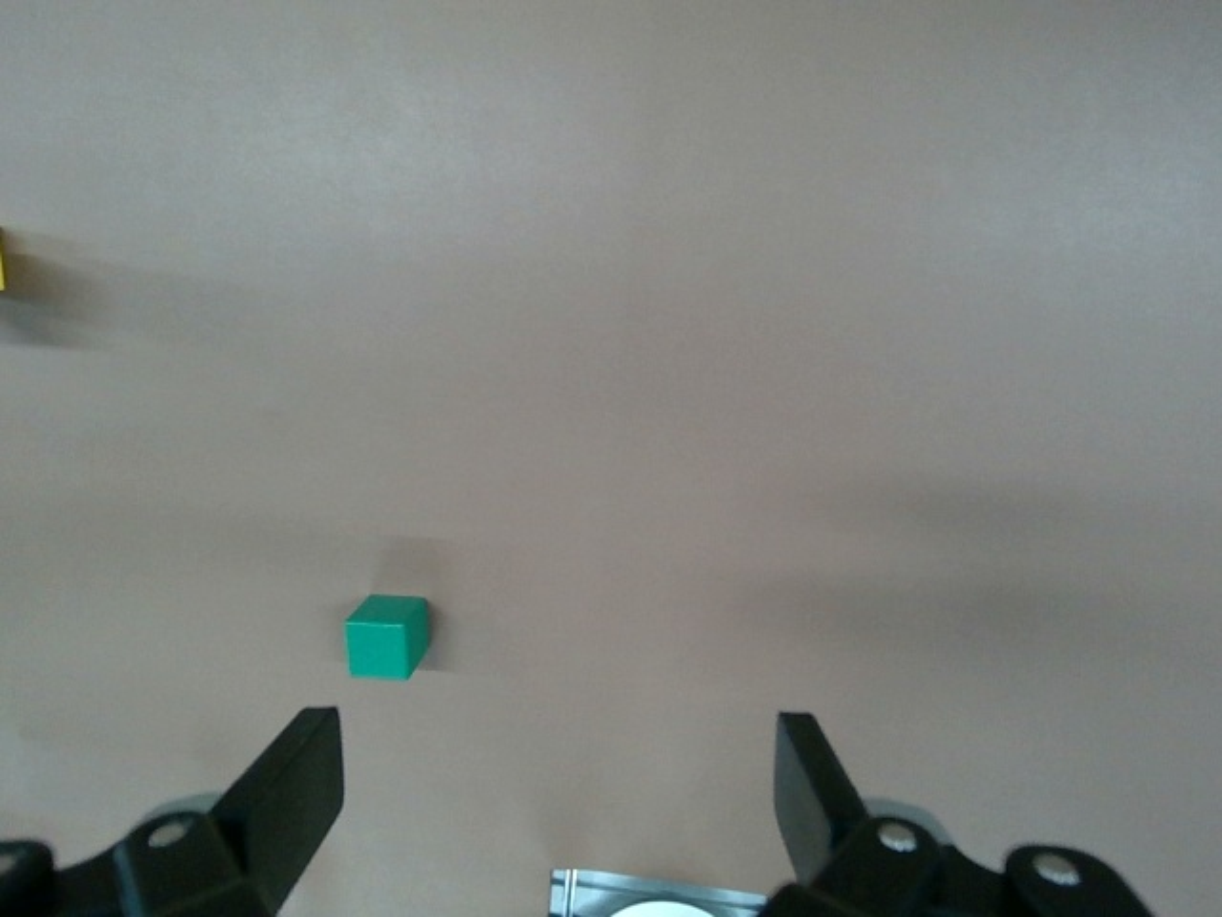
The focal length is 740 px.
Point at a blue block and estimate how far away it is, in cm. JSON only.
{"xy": [388, 629], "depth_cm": 57.0}
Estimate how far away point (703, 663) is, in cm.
60.9
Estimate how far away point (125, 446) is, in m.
0.599
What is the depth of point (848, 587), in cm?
58.2
